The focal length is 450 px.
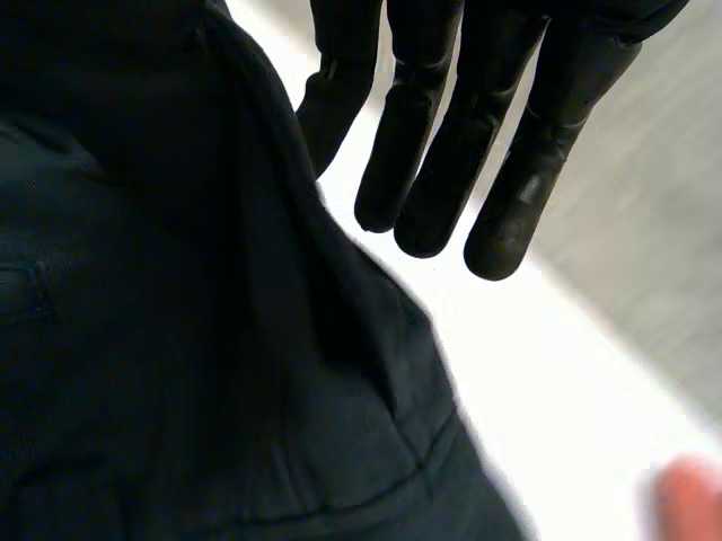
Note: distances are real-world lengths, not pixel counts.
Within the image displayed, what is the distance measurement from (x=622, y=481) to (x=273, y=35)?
0.483 metres

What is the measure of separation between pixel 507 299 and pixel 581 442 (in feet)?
0.376

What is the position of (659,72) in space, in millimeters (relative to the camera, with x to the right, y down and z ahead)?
(321, -207, 468)

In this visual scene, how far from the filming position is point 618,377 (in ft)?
1.201

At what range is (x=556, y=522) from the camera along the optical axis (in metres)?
0.205

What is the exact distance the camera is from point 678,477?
0.939 feet

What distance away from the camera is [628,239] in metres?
0.524

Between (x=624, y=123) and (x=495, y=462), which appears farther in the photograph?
(x=624, y=123)

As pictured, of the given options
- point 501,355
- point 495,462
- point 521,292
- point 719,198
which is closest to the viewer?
point 495,462

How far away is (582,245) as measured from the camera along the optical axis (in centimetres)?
55.1

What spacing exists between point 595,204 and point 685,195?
89mm

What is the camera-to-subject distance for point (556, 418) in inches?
10.46

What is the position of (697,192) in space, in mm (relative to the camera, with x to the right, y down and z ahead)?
(371, -81, 479)

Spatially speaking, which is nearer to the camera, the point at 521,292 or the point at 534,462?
the point at 534,462

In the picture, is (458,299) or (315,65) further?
(315,65)

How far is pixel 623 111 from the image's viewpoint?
1.618 ft

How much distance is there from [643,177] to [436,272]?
0.352m

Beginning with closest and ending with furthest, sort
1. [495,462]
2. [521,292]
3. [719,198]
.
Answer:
[495,462] → [521,292] → [719,198]

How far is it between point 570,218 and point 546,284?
0.173 metres

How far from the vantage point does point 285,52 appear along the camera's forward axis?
0.442 metres

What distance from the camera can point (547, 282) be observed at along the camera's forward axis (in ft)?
1.406

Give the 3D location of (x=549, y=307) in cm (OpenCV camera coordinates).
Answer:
(16.8, 3.5, 38.6)

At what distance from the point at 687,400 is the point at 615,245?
190mm
